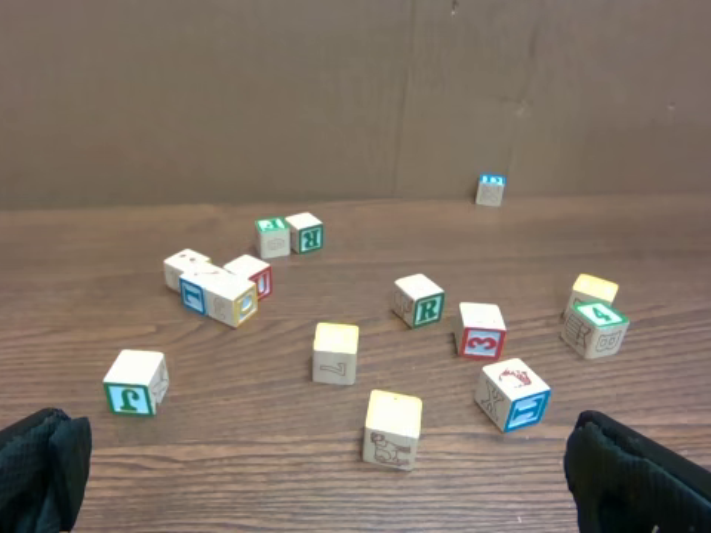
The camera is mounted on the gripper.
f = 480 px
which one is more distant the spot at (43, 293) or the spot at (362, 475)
The spot at (43, 293)
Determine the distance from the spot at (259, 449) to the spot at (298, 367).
7.5 cm
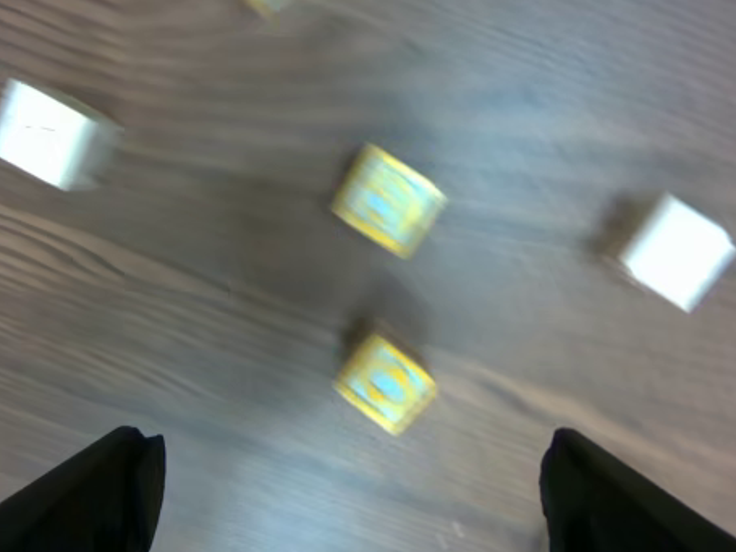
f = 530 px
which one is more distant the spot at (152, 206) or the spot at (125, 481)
The spot at (152, 206)
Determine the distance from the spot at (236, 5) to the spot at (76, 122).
8.0 cm
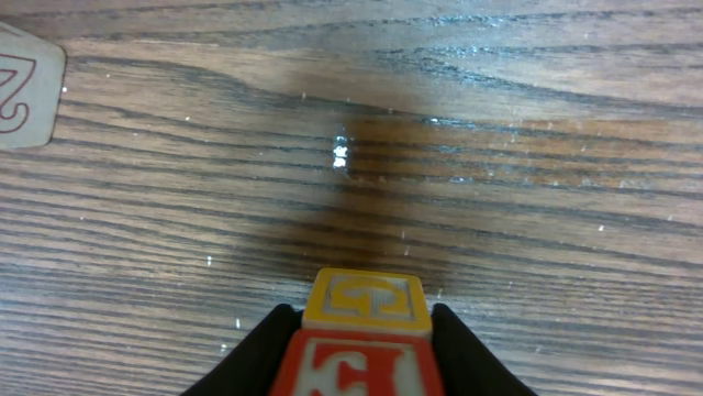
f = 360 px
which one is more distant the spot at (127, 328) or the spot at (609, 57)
The spot at (127, 328)
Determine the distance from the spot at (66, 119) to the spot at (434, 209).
11.2 cm
